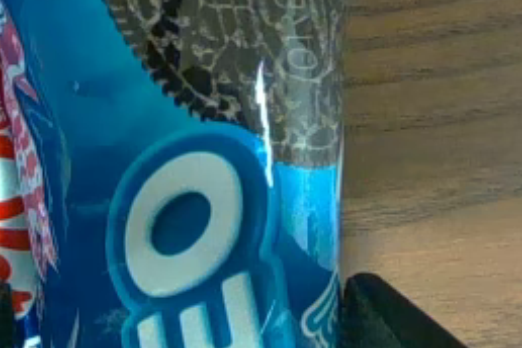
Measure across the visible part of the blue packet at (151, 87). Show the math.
Actual size ≈ 3.7 cm
Edges: (8, 89), (341, 86)
Apparent size = √((341 - 8)² + (89 - 86)²) = 333 px
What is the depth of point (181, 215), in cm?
6.8
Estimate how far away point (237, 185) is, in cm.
6.8
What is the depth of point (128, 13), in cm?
6.6
